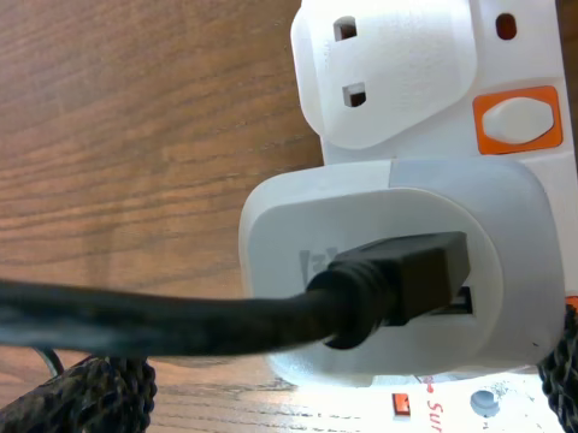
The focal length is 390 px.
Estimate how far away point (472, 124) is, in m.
0.098
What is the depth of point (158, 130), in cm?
16.5
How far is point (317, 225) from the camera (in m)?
0.079
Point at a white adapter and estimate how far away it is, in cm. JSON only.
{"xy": [432, 77], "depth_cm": 9.8}
